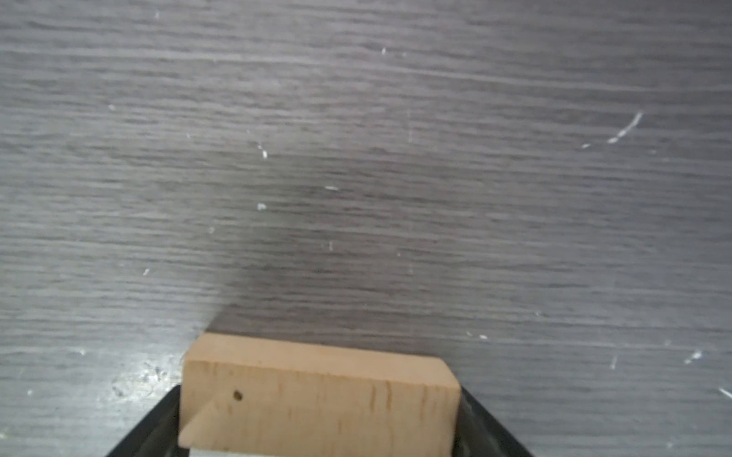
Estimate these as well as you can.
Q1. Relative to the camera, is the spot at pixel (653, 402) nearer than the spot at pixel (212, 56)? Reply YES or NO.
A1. NO

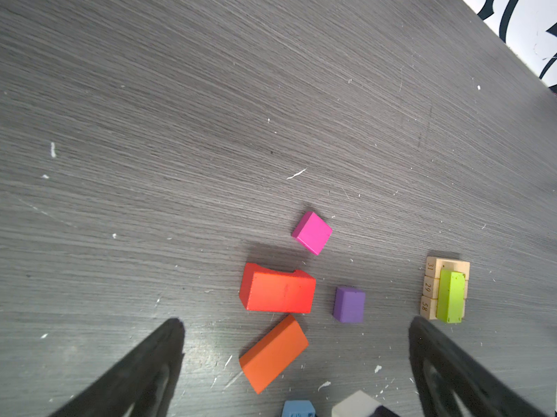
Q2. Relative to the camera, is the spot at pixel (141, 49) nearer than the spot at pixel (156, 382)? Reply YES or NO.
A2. NO

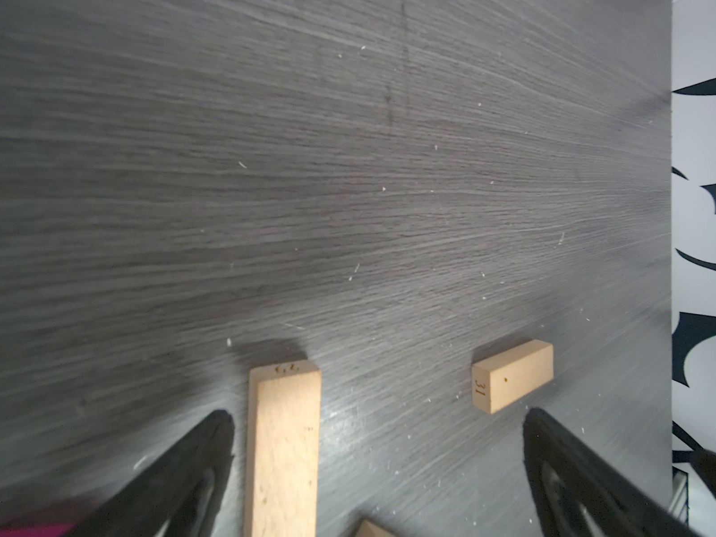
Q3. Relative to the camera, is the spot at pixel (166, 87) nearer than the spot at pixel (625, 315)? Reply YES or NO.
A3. YES

